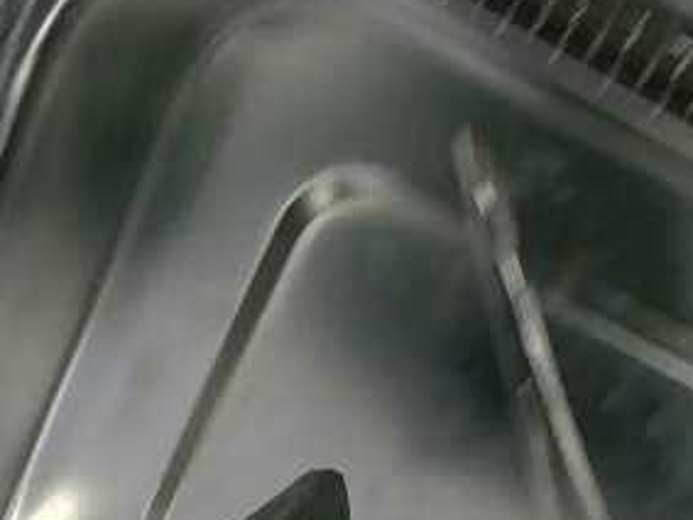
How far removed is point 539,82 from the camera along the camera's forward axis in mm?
187

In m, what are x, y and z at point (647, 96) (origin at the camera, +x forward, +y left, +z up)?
(0.183, -0.053, 0.029)

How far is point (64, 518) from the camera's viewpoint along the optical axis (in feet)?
0.728

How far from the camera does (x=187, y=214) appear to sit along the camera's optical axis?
0.205m

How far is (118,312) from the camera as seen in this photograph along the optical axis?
21.1cm

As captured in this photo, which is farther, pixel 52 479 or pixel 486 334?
pixel 52 479

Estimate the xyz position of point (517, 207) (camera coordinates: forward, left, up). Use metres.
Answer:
(0.191, -0.031, 0.009)

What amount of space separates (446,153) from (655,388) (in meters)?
0.058

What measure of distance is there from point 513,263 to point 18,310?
0.087m

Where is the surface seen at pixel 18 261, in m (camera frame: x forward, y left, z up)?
(0.183, 0.051, -0.001)

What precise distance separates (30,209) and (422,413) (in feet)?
0.250

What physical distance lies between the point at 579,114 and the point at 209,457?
0.097m

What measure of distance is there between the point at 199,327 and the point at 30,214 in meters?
0.042

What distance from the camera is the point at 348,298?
0.659ft

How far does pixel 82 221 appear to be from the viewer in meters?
0.201

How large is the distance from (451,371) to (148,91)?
7.2 cm

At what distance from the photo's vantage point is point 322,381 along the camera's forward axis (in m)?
0.205

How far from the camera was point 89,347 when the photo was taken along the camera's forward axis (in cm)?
21.4

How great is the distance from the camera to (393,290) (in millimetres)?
199
